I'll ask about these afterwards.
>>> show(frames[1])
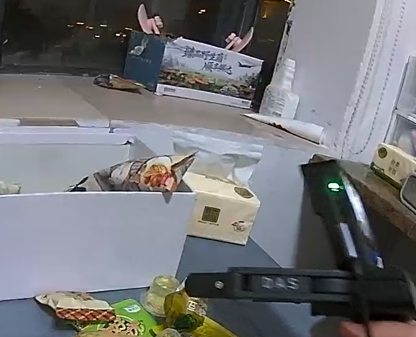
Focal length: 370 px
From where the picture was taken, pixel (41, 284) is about 326 mm away.
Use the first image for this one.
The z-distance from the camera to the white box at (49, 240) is 313 mm.
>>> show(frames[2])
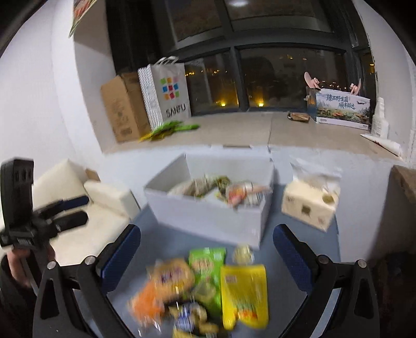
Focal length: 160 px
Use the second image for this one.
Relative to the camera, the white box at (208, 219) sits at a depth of 306 mm.
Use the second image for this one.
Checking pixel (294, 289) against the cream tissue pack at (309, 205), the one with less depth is pixel (294, 289).
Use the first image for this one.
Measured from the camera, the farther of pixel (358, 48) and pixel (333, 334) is pixel (358, 48).
